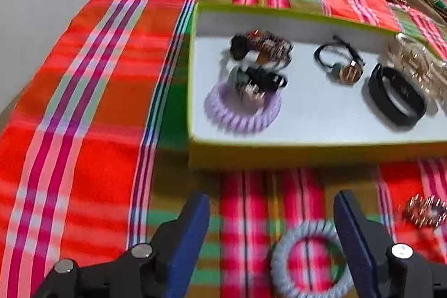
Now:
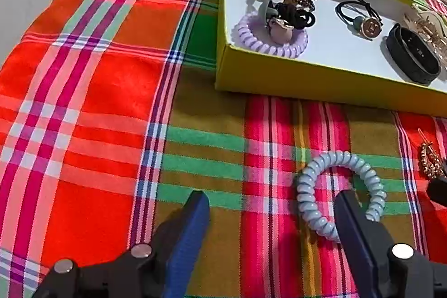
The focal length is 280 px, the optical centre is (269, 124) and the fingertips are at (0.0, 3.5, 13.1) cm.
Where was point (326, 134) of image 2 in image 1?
[300, 204]
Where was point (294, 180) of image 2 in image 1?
[268, 254]
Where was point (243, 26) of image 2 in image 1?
[213, 98]
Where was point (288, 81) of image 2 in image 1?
[260, 158]
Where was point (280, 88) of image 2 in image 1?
[253, 163]
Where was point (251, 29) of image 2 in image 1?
[222, 98]
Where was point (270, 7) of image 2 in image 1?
[240, 73]
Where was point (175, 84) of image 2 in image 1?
[152, 166]
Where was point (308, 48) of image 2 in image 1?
[281, 113]
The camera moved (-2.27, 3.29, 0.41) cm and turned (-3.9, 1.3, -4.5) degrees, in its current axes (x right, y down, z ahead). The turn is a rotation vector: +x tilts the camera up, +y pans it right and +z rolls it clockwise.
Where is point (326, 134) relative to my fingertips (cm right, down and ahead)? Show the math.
In image 1: (300, 204)
Lens distortion: small
With the camera's turn undone = (300, 204) rotated by (3.9, -1.3, 4.5) degrees = (288, 186)
Parallax in y = 186 − 134 = 52 px
Pixels from centre = 186 − 124 = 62 px
Depth = (focal length × move down − pixels from centre × move ahead) ÷ parallax = (280 × 3.29 − 62 × 0.41) ÷ 52 = (921.2 − 25.42) ÷ 52 = 895.78 ÷ 52 = 17.2 cm
Right of the camera = (x − centre x) × depth ÷ focal length = (326 − 269) × 17.2 ÷ 280 = 3.5 cm
Down from the camera = (y − centre y) × depth ÷ focal length = (134 − 124) × 17.2 ÷ 280 = 0.6 cm
From the fingertips = (right, down, depth) − fingertips = (3.5, 0.6, 17.2) − (0.0, 3.5, 13.1) = (3.5, -2.9, 4.1) cm
If I closed now, would that point be between the fingertips? no
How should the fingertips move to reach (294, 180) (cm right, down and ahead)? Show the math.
In image 1: (268, 254)
Lens distortion: too large to triangulate
Depth ≈ 14.9 cm
Right of the camera = (x − centre x) × depth ÷ focal length = (294 − 269) × 14.9 ÷ 280 = 1.3 cm
Down from the camera = (y − centre y) × depth ÷ focal length = (180 − 124) × 14.9 ÷ 280 = 3.0 cm
From the fingertips = (right, down, depth) − fingertips = (1.3, 3.0, 14.9) − (0.0, 3.5, 13.1) = (1.3, -0.5, 1.8) cm
If I closed now, would that point be between the fingertips? no
